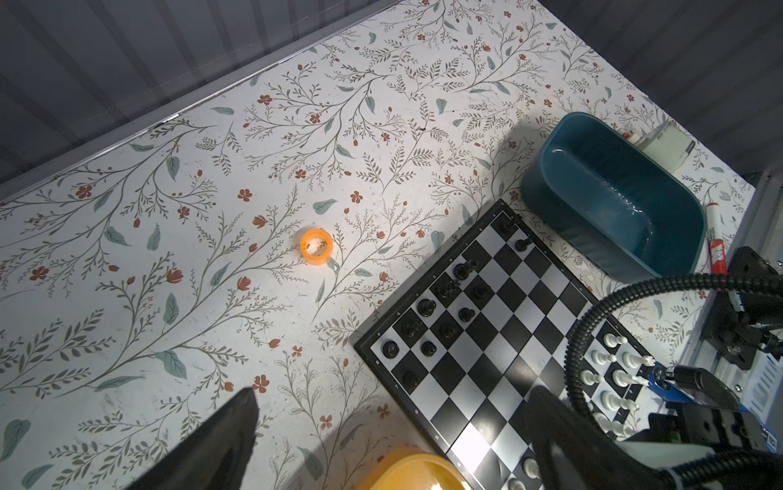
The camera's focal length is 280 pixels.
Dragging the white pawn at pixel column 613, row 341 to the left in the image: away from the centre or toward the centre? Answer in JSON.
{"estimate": "toward the centre"}
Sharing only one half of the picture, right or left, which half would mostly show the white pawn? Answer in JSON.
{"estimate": "right"}
